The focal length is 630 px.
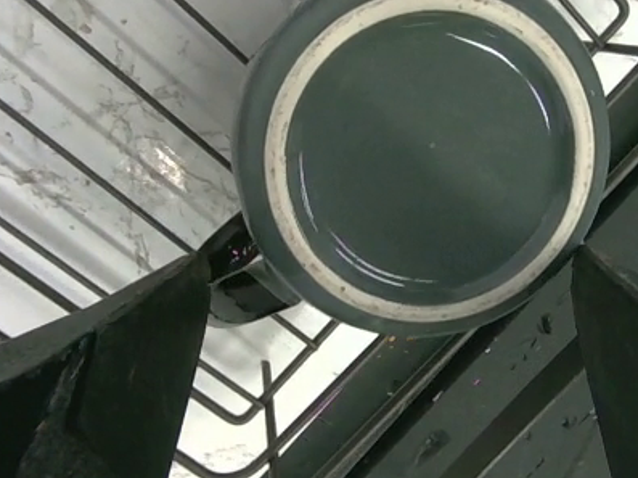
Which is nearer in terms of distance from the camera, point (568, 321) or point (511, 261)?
point (511, 261)

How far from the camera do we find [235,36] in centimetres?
22.3

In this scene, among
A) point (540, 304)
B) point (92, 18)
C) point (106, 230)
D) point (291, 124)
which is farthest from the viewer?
point (540, 304)

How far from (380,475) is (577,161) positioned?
0.195 metres

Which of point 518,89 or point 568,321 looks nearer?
point 518,89

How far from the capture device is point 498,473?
283mm

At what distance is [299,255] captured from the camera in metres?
0.133

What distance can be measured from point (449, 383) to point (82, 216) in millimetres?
162

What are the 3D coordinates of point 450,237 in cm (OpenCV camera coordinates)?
(2.9, 0.0, 13.5)

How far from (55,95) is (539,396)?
185 millimetres

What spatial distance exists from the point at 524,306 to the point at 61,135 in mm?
192

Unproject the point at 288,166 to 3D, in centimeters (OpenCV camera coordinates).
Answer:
(-0.6, -1.5, 12.7)

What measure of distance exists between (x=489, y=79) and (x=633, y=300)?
52 millimetres

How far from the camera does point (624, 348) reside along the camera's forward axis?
11.1 centimetres

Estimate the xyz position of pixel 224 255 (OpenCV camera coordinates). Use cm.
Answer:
(-2.9, 0.5, 20.1)

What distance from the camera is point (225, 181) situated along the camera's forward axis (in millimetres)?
239

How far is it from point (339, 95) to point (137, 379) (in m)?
0.064

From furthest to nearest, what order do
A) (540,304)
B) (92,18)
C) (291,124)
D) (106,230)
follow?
(540,304)
(106,230)
(92,18)
(291,124)

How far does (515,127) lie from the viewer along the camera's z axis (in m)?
0.128

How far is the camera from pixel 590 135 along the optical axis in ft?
0.420

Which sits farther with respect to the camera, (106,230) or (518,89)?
(106,230)

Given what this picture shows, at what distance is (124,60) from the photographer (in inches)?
8.80

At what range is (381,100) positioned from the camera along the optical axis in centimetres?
12.5
